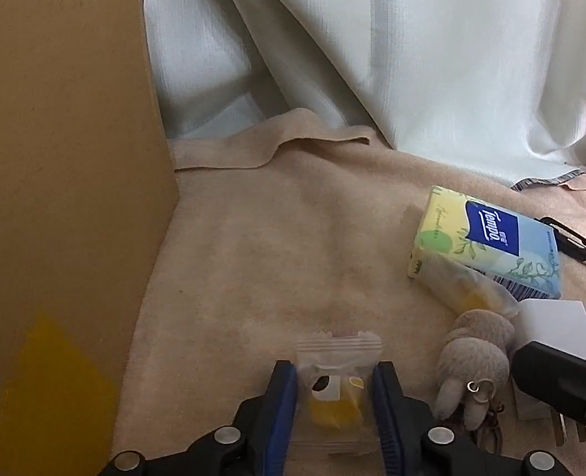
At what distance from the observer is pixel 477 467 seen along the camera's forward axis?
0.055 meters

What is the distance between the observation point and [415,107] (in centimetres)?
21.4

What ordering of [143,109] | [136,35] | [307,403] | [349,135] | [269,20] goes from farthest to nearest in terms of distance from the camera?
[349,135]
[269,20]
[143,109]
[136,35]
[307,403]

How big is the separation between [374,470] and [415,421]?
0.105ft

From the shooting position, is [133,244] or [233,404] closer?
[233,404]

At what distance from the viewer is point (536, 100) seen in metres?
0.222

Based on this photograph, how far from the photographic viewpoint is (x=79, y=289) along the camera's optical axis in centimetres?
10.1

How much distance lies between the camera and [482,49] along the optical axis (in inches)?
7.54

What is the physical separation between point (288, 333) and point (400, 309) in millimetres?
49

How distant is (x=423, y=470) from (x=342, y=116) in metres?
0.213

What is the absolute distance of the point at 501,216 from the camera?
5.73 inches

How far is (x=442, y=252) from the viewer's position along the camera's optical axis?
133 millimetres

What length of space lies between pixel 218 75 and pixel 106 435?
0.754 ft

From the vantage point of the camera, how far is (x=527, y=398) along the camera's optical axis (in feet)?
0.309

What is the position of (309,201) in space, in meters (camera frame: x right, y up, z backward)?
(0.009, 0.021, -0.196)

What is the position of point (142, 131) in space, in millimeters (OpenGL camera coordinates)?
(-75, 54, -152)

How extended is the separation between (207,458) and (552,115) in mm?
329

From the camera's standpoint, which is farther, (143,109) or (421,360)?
(143,109)

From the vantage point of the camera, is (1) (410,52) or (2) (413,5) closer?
(2) (413,5)

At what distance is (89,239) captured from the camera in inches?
4.30

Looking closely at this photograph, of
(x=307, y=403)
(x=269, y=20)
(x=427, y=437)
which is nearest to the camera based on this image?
(x=427, y=437)

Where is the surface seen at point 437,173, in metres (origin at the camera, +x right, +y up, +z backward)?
(0.092, 0.044, -0.205)

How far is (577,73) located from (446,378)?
25.6 cm
